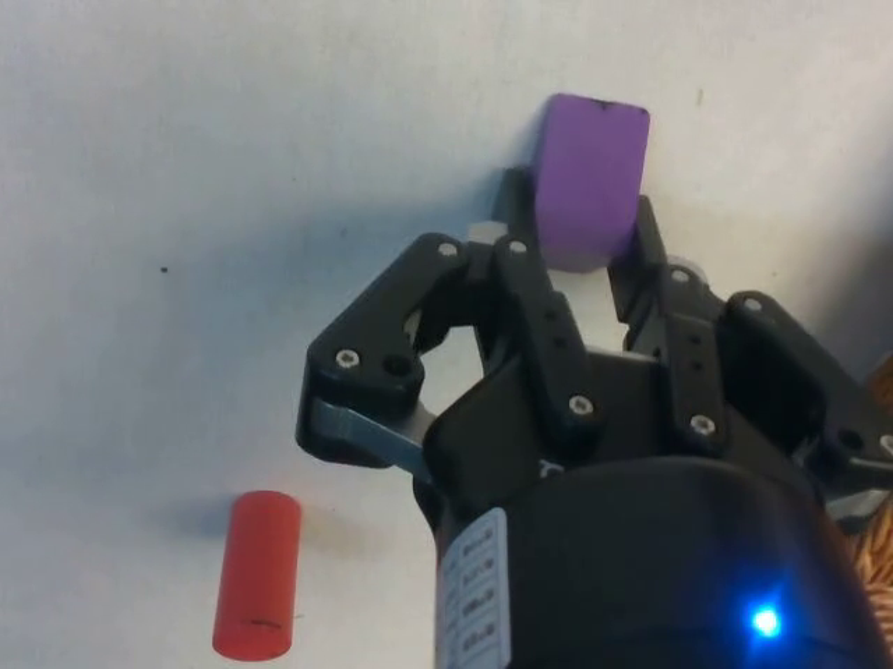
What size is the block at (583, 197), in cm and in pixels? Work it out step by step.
Real size ~ 5.4 cm
Opposite edges: (572, 272), (598, 100)
Size in pixels = sqrt((598 - 572)**2 + (272 - 100)**2) = 174 px
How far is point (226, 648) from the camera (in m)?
0.31
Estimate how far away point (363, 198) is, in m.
0.25
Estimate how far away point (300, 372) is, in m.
0.30
